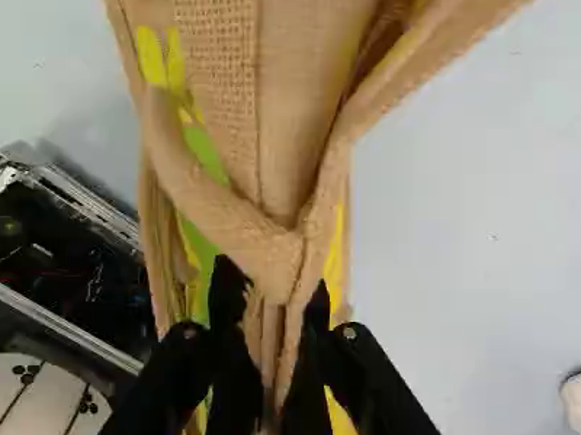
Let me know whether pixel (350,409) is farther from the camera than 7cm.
yes
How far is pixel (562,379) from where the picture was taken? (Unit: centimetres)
about 99.6cm
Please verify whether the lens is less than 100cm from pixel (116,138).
yes
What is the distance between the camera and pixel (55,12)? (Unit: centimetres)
about 51.0cm
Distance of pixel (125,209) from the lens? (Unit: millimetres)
about 685mm
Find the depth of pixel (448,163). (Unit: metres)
about 0.679m
